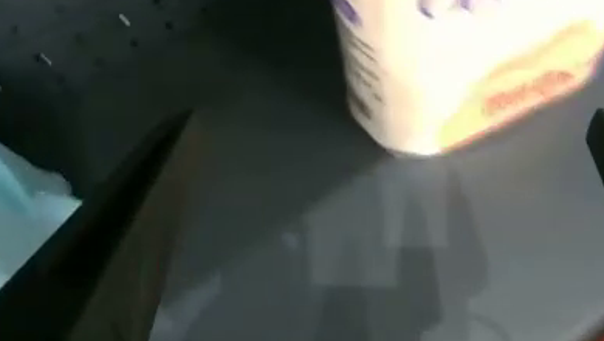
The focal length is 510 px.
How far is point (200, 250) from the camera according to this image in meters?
0.285

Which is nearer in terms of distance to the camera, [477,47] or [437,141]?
[477,47]

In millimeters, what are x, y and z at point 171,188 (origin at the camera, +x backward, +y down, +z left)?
(-112, 4, 27)

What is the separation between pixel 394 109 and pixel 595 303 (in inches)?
5.27

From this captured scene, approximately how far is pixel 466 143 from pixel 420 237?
0.208 ft

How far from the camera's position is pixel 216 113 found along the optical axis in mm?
324

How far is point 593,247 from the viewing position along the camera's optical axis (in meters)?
0.245

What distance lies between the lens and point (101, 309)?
3.29 inches

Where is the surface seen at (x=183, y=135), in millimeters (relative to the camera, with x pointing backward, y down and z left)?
(-119, -8, 27)

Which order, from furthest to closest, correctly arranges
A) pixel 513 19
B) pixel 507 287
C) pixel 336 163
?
1. pixel 336 163
2. pixel 507 287
3. pixel 513 19

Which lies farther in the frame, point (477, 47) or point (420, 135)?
point (420, 135)

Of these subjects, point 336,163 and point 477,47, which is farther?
point 336,163

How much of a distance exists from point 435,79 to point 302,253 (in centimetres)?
11.6

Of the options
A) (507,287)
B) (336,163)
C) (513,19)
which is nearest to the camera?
(513,19)

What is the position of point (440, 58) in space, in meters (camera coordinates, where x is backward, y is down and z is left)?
(-0.202, -0.046, -0.056)

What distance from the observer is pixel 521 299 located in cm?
24.1

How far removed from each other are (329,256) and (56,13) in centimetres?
20.6

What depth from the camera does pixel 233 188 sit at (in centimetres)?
29.8

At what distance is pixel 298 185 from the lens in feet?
0.959

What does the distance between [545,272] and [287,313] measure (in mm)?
131

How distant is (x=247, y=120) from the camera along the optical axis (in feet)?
1.041

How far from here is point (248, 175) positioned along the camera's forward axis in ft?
0.985

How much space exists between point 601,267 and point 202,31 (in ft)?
0.926
